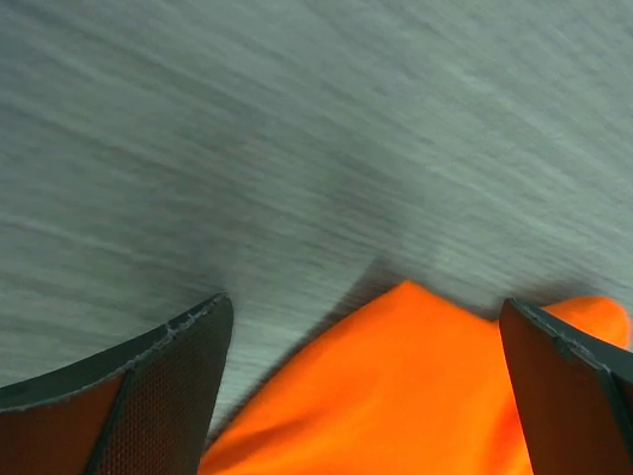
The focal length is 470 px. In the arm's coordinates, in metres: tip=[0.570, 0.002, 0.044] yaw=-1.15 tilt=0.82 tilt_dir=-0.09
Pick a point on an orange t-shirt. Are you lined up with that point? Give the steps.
Orange t-shirt: pixel (391, 436)
Where the gripper would land if it went straight down: (339, 285)
Offset right in the picture ≈ 0.019 m
Offset up in the picture ≈ -0.065 m
Picture right, in the arm's axes = (cos(yaw), sin(yaw)) = (cos(-1.15), sin(-1.15)) = (0.408, -0.913)
Picture up, in the arm's axes = (-sin(yaw), cos(yaw)) = (0.913, 0.408)
Move = offset right * picture right + offset up * picture up = 0.019 * (0.408, -0.913) + (-0.065) * (0.913, 0.408) = (-0.052, -0.044) m
New position = tip + move = (0.570, 0.002) + (-0.052, -0.044) = (0.518, -0.042) m
Length of the move = sqrt((-0.052)^2 + (-0.044)^2) = 0.068 m
Lined up (within 0.02 m)? 0.068 >= 0.02, so no
